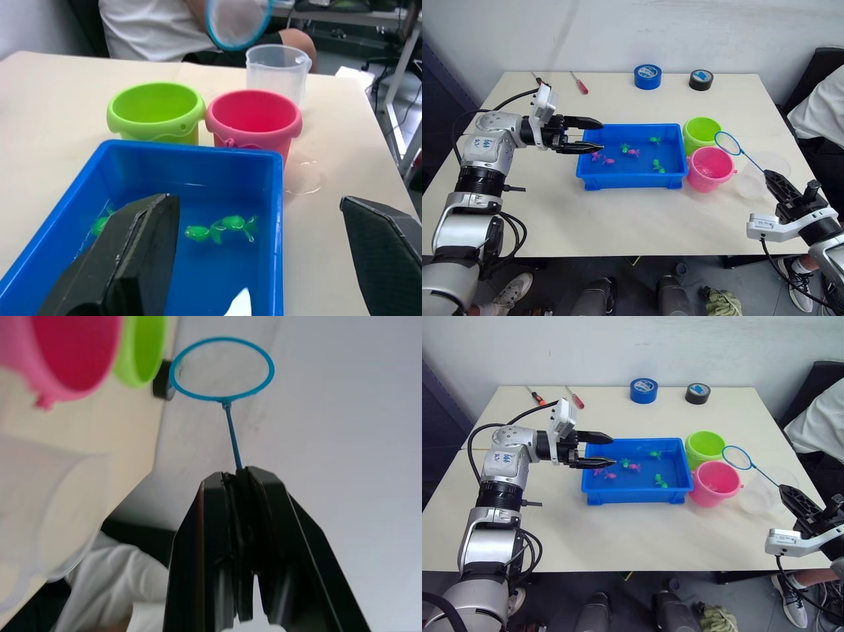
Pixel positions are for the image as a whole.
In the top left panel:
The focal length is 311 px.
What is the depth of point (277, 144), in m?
0.353
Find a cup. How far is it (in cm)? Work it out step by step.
Pixel: (277, 71)
Endpoints: (246, 58), (305, 79)
Size in pixels = sqrt((305 - 246)^2 + (79 - 58)^2) = 63 px
Actual size: about 10.1 cm
Distance from the camera = focal length * actual size / size in pixels = 311 * 10.1 / 63 = 49.9 cm
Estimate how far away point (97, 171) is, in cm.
31.2
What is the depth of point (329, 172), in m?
0.445
